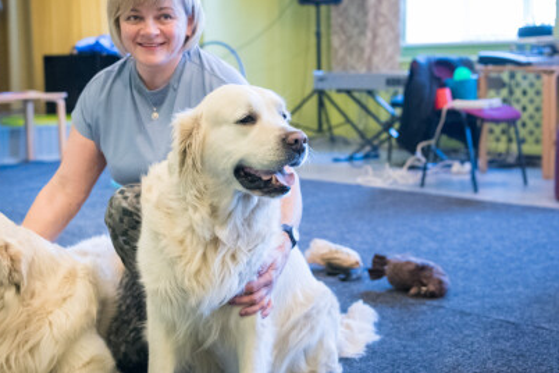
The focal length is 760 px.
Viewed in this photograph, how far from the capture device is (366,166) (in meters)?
5.44

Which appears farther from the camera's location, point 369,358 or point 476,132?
point 476,132

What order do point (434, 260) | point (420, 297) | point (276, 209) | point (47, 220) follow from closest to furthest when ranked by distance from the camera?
point (276, 209) → point (47, 220) → point (420, 297) → point (434, 260)

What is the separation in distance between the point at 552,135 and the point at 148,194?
3830mm

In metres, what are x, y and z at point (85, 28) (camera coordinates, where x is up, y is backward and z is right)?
(1.61, -7.78, -1.98)

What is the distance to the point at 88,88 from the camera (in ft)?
6.40

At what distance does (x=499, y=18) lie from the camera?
6000 millimetres

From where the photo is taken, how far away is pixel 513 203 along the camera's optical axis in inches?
161

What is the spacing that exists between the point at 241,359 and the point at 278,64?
18.7 ft

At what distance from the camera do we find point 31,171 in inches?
217

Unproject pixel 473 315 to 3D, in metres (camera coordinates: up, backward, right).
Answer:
(-0.39, -2.30, 0.58)

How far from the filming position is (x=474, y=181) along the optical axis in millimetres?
4522

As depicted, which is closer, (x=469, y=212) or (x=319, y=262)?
(x=319, y=262)

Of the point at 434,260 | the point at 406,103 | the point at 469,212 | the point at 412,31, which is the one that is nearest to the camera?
the point at 434,260

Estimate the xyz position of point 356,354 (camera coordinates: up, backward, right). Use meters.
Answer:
(-0.43, -1.97, 0.20)

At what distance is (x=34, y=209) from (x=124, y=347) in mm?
408

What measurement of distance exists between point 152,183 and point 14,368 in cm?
49

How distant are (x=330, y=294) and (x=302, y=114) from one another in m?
5.52

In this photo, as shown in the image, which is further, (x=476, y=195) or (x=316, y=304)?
(x=476, y=195)

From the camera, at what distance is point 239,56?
6.83m

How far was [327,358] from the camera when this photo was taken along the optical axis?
1.76m

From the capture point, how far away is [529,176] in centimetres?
515

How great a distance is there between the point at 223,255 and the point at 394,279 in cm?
122
